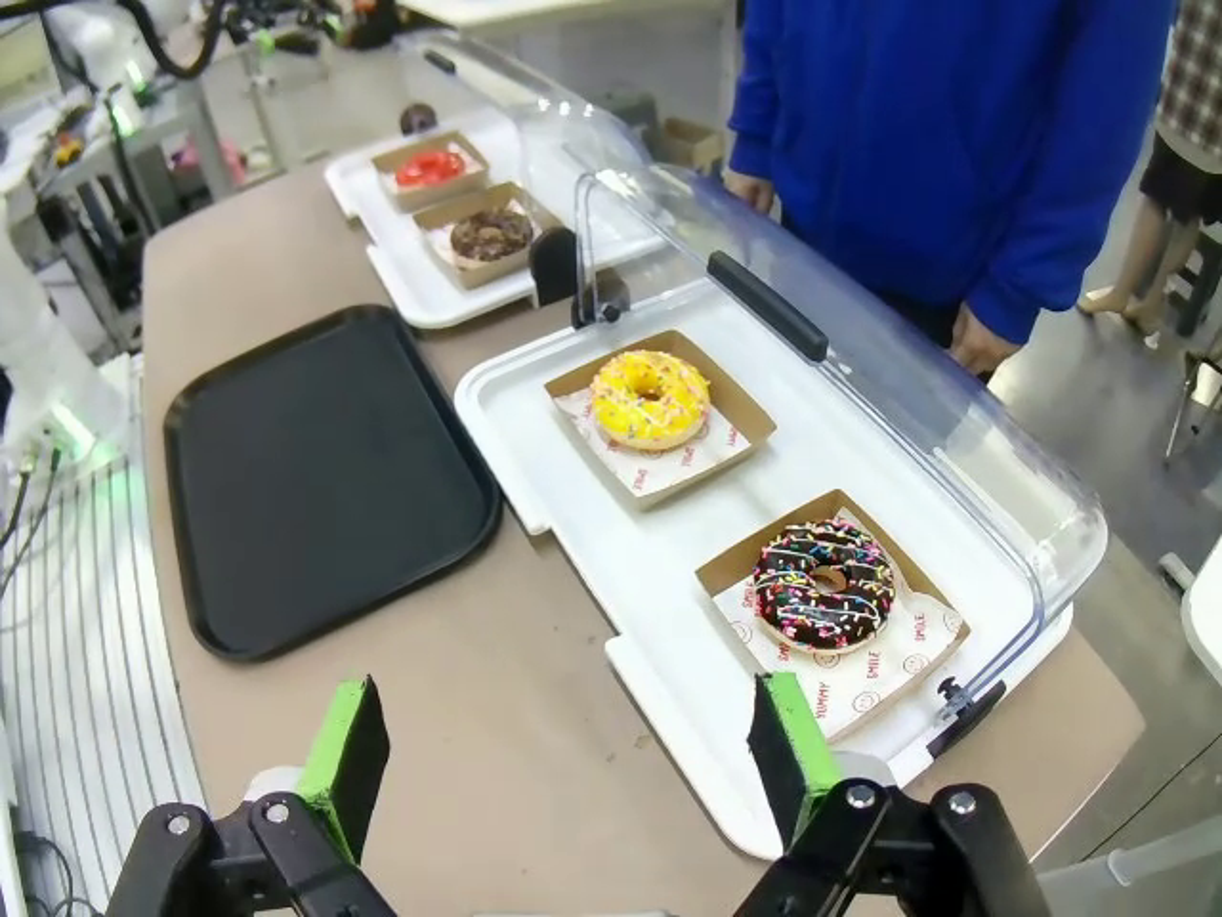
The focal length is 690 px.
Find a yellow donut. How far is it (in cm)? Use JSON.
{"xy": [652, 396], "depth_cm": 54.6}
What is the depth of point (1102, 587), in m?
1.326
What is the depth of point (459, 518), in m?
0.513
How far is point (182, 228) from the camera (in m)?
0.861
